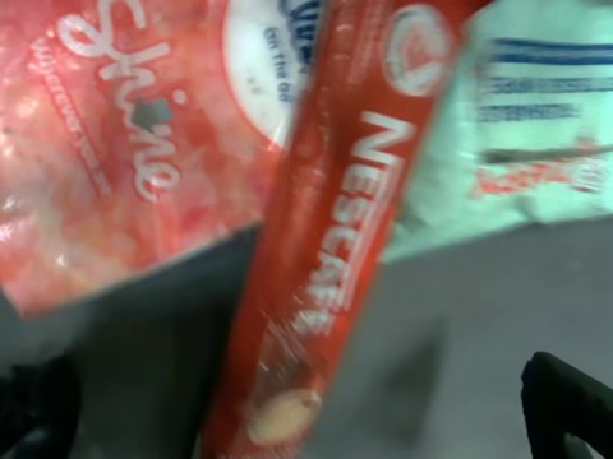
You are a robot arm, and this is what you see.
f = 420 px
In the approach direction, what's the distance between the fingertips and the pale green pack @ (580, 93)? Use a full sentence. -> Moving straight along its axis, the tool tip reaches the level of the pale green pack @ (580, 93) after 32 millimetres.
what's the side-to-side gap from the fingers to the pale green pack @ (580, 93)
Use a full sentence. -> In the left-right direction, the pale green pack @ (580, 93) is displaced from the claw by 66 millimetres right.
